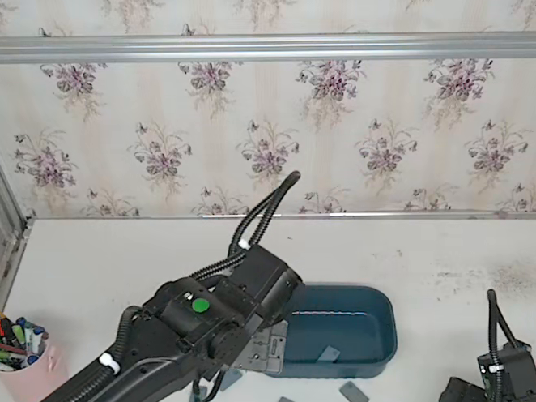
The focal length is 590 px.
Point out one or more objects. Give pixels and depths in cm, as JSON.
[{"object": "grey eraser by box", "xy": [353, 395], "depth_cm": 96.4}]
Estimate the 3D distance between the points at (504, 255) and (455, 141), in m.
0.24
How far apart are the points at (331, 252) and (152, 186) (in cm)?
38.4
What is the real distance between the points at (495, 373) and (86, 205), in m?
0.89
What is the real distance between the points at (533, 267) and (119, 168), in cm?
83.1
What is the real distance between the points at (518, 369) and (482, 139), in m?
0.60
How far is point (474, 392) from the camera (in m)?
0.81
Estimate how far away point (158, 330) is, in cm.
50.6
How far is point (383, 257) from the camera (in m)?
1.16
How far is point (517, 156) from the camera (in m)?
1.17
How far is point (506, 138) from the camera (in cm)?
113.7
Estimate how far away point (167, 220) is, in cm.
123.7
